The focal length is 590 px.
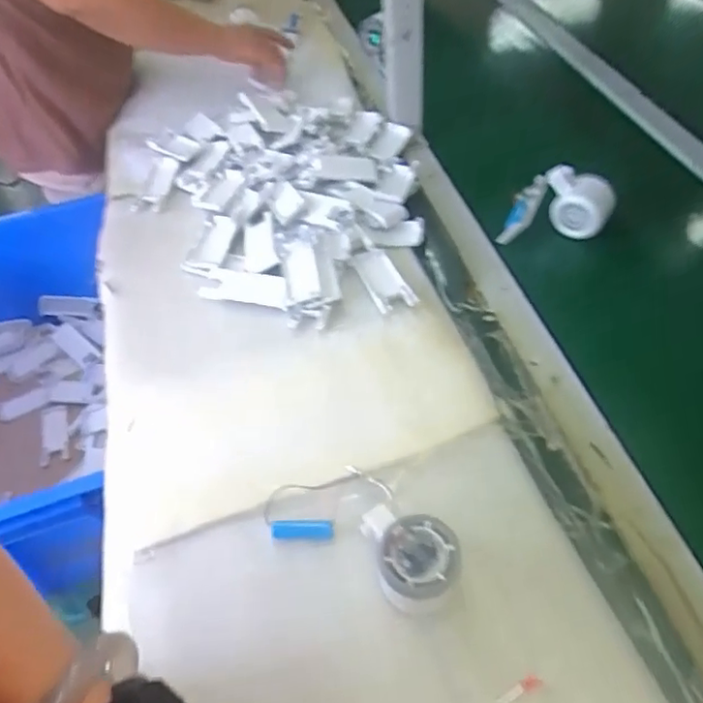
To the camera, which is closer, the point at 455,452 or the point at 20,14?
the point at 455,452

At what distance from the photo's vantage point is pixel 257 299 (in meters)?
0.662

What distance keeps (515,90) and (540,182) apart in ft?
1.153

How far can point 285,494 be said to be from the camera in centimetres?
50.2

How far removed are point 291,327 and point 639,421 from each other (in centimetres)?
52.6

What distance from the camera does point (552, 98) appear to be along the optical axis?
1.006 metres

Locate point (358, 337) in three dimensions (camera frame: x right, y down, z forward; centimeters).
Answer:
(0.8, -1.5, 61.4)

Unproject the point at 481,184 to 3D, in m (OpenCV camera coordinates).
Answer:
(0.239, -0.307, 1.090)

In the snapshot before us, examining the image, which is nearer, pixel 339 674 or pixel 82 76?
pixel 339 674

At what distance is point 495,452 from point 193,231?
1.478 ft

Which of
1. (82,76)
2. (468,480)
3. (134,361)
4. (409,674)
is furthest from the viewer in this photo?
(82,76)

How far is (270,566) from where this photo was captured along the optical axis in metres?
0.471

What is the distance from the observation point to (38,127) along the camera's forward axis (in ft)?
2.878

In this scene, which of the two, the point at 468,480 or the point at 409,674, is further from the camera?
the point at 468,480

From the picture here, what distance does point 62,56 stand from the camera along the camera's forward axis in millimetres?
817

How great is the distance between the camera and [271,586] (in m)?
0.460

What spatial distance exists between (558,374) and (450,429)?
0.429ft

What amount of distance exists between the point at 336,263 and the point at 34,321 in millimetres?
640

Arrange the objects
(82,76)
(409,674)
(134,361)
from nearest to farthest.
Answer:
(409,674) → (134,361) → (82,76)

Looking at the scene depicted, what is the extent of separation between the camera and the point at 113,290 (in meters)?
0.695

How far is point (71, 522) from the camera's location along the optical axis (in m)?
0.633

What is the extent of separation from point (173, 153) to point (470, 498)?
0.661 metres

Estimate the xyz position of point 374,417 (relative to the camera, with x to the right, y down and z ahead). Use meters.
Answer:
(0.021, 0.061, 0.544)
